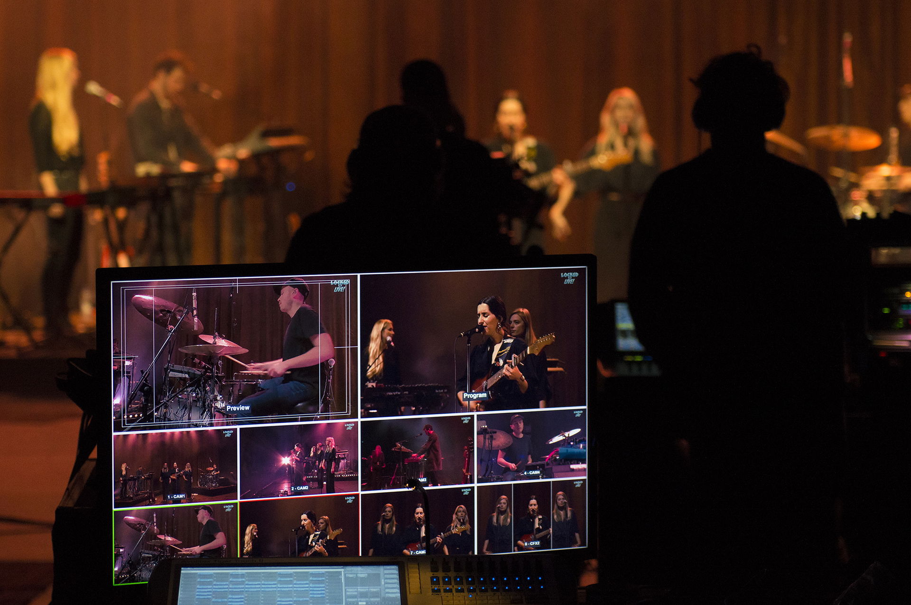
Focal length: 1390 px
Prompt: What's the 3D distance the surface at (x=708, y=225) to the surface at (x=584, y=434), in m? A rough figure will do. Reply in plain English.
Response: Around 0.7 m, point to point.

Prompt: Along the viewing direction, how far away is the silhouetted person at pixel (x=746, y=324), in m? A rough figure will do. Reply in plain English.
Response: 3.0 m or so.

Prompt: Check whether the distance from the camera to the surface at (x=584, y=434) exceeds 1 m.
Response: yes

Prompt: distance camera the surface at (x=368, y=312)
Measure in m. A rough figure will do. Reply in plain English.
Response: Roughly 2.5 m.

